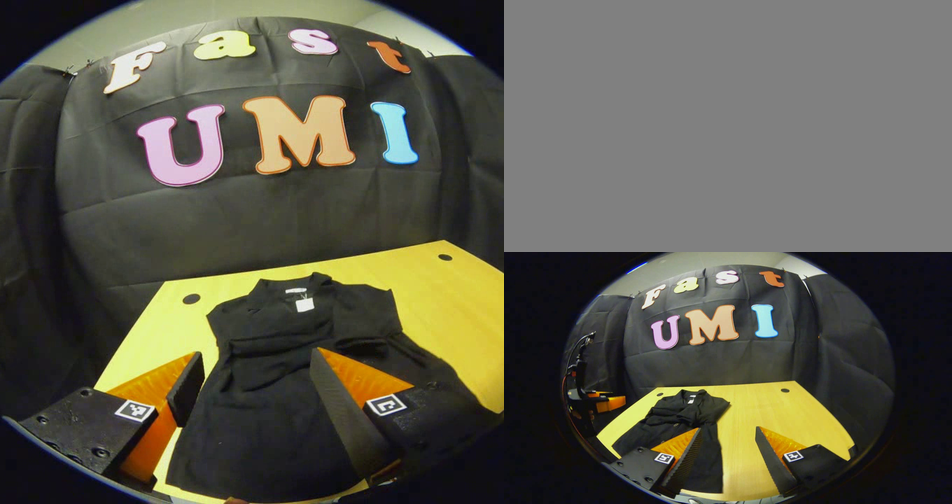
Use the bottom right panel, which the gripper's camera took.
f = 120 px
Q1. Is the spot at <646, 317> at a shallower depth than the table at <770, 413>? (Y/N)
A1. N

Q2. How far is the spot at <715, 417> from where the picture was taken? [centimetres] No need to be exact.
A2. Looks like 41 centimetres.

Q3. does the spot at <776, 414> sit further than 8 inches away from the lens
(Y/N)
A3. Y

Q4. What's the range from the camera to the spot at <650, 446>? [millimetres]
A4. 254 millimetres.

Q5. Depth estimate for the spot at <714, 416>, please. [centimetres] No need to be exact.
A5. About 40 centimetres.

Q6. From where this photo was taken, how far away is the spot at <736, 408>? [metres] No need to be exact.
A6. Its depth is about 0.48 metres.

